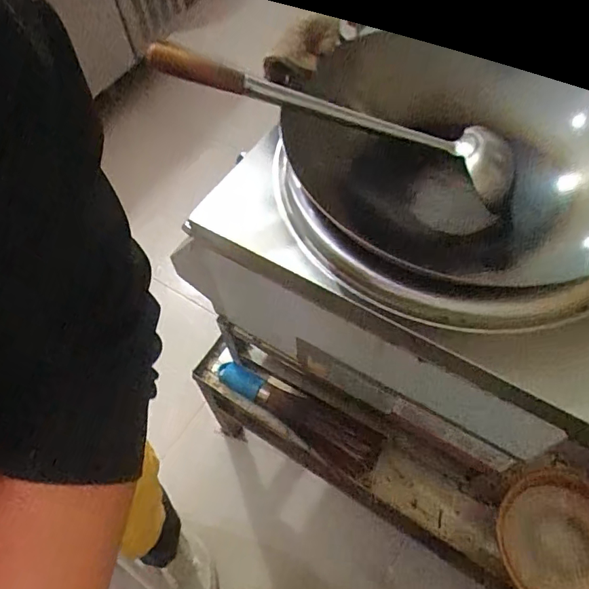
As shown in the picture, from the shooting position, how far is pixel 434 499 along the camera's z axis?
79.2 cm

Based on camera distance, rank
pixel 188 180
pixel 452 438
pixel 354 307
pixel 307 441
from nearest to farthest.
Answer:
pixel 354 307
pixel 452 438
pixel 307 441
pixel 188 180

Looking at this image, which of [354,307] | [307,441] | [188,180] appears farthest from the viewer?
[188,180]

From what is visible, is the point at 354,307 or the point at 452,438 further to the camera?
the point at 452,438

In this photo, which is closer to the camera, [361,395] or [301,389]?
[361,395]

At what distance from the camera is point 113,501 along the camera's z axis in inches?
11.51

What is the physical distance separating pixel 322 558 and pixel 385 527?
0.535 ft

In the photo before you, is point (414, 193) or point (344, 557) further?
point (344, 557)

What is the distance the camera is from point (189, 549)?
1060mm

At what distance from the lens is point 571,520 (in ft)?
2.366

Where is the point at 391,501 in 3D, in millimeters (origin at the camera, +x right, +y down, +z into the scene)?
(160, 341, 807)

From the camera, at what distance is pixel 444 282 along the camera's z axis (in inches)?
20.22

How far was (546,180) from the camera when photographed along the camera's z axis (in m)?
0.629

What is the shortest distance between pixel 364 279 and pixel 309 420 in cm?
37.8

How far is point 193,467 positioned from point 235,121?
808 millimetres

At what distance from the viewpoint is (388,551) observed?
1084mm

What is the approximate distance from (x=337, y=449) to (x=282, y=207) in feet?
1.371

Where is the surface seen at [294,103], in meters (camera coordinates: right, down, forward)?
(0.000, -0.246, 0.631)

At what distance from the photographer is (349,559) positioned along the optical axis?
3.615ft

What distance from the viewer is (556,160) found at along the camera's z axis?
61.5 cm

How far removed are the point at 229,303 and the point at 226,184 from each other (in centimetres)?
17.5

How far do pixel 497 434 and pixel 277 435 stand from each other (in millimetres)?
431

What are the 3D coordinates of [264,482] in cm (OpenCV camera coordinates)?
(-7.2, 44.7, 116.5)
